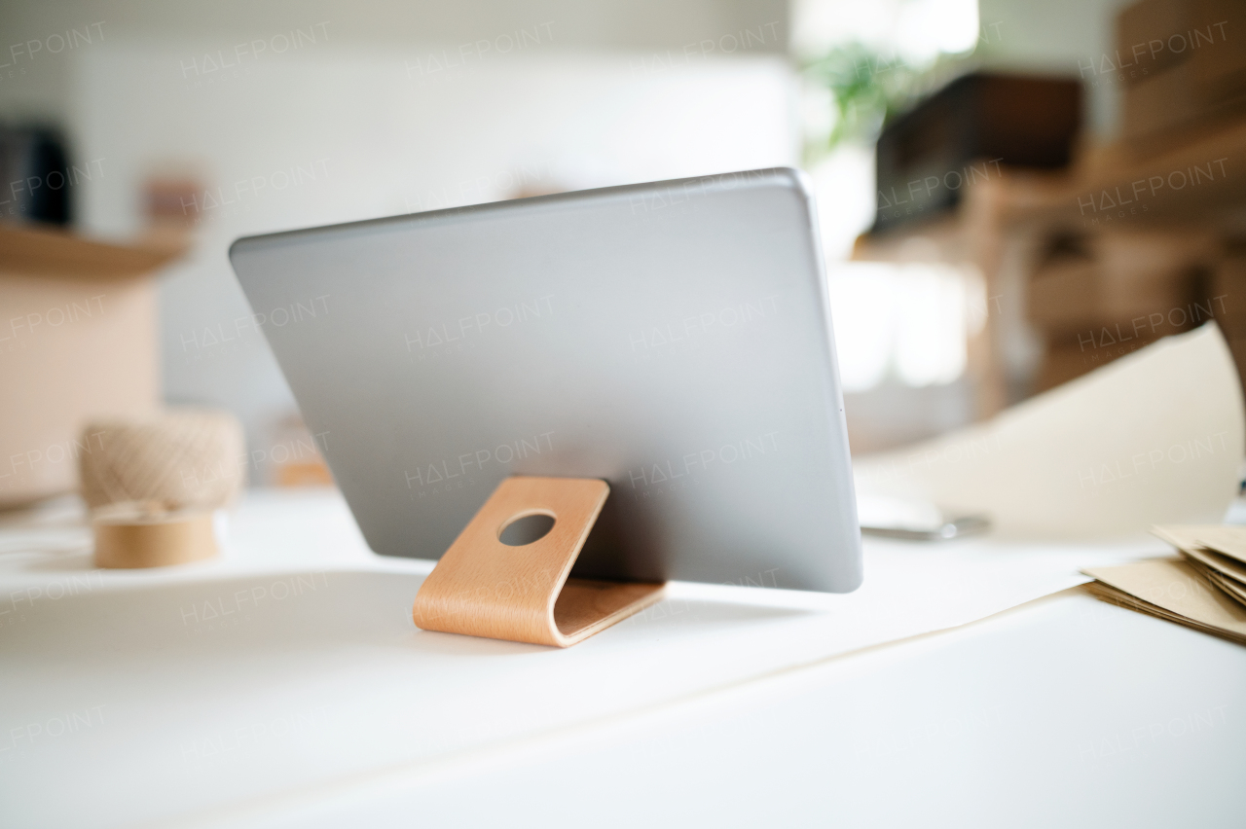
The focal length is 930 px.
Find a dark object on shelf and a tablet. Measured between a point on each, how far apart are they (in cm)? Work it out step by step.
Dark object on shelf: at (973, 139), depth ~ 120.1 cm
Tablet: at (578, 374), depth ~ 38.6 cm
Gap in the image plane ~ 58.0 cm
Depth gap = 120.1 - 38.6 = 81.5 cm
Straight-line distance = sqrt(gap in the image plane**2 + depth gap**2) = sqrt(58.0**2 + 81.5**2) = 100.0 cm
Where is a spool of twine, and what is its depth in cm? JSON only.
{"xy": [164, 459], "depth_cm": 58.5}
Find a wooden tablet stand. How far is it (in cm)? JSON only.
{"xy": [529, 571], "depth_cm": 37.5}
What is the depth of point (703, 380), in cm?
36.9
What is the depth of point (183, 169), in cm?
158.0
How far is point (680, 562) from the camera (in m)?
0.412
